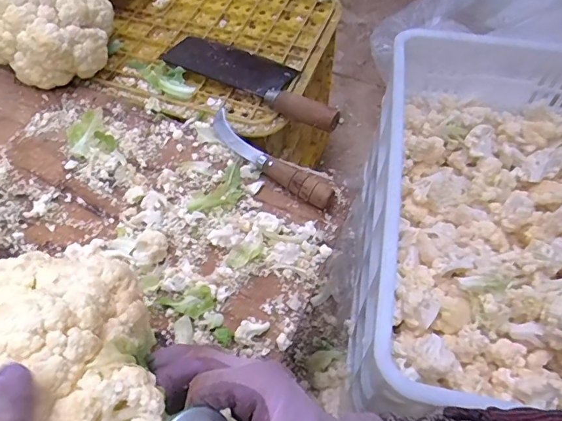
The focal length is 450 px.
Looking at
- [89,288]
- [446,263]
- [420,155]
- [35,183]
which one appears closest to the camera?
[89,288]

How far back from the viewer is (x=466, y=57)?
726mm

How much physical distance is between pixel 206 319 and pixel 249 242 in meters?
0.091

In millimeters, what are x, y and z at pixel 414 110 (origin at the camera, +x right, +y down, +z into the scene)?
(216, -162, 736)

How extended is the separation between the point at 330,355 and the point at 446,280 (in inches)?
8.34

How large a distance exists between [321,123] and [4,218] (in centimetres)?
37.5

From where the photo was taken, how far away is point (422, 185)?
67.8 centimetres

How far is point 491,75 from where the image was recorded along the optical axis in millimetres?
744

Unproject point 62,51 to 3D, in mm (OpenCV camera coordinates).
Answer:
(-271, -198, 551)

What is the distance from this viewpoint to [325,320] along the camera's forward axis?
28.77 inches

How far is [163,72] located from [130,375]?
0.464m

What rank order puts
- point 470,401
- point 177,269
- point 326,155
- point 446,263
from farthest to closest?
1. point 326,155
2. point 446,263
3. point 177,269
4. point 470,401

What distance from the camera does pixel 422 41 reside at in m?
0.701

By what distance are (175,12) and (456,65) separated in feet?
1.515

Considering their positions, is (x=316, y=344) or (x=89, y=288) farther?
(x=316, y=344)

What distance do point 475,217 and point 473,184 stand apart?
6.3cm

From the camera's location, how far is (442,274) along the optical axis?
23.16 inches

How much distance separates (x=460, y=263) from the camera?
0.581 m

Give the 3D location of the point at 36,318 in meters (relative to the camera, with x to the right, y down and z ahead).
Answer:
(-0.126, 0.056, 0.231)

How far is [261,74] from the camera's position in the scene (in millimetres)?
616

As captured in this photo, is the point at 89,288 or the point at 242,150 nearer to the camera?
the point at 89,288

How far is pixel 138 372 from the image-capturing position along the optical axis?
0.250m
